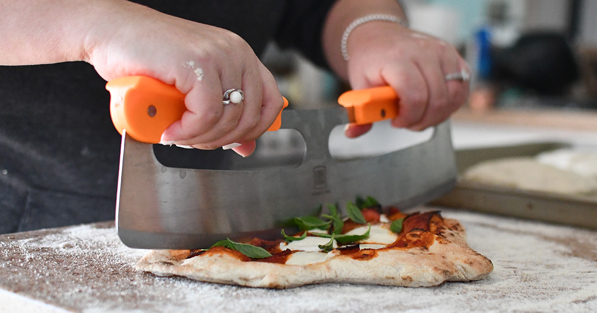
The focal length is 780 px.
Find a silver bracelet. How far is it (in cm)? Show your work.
Location: (363, 21)
Edges: (340, 41), (395, 15)
Size in pixels = sqrt((395 - 340)**2 + (41 - 15)**2) = 61 px
True size ~ 6.8 cm
Distance = focal length * true size / size in pixels = 780 * 6.8 / 61 = 87.0 cm
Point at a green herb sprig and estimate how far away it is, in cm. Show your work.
Location: (244, 248)
Edges: (214, 243), (271, 256)
Size in pixels = sqrt((271 - 214)**2 + (256 - 243)**2) = 58 px
True size ~ 4.6 cm
Distance = focal length * true size / size in pixels = 780 * 4.6 / 58 = 61.9 cm
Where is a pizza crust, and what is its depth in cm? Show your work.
Location: (337, 266)
Edges: (138, 269), (489, 262)
Size in pixels = sqrt((489 - 138)**2 + (269 - 262)**2) = 351 px
True size ~ 26.4 cm
Distance = focal length * true size / size in pixels = 780 * 26.4 / 351 = 58.7 cm
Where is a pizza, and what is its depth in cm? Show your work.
Location: (337, 251)
Edges: (136, 266), (487, 259)
Size in pixels = sqrt((487 - 136)**2 + (266 - 259)**2) = 351 px
True size ~ 27.4 cm
Distance = focal length * true size / size in pixels = 780 * 27.4 / 351 = 60.9 cm
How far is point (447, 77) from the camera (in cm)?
80.0
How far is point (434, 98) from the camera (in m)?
0.784
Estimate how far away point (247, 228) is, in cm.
65.9
